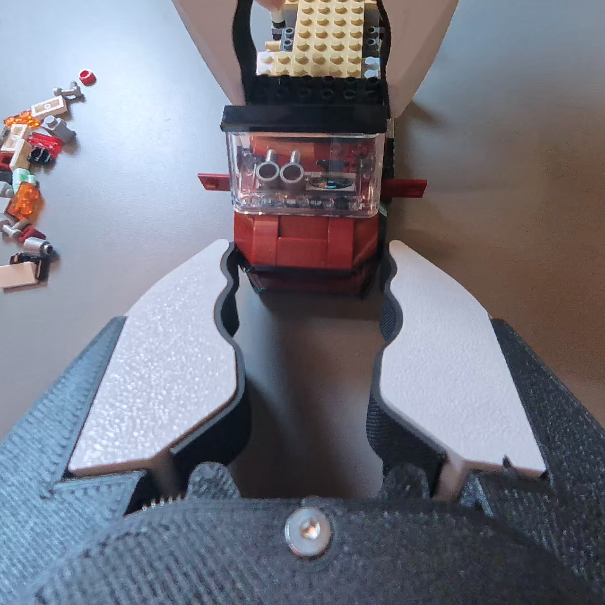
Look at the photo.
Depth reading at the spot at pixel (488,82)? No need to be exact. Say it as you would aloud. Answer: Eighteen centimetres.
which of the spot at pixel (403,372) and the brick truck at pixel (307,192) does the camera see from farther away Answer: The brick truck at pixel (307,192).
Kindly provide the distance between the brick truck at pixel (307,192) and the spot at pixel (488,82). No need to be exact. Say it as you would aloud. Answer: Thirteen centimetres.
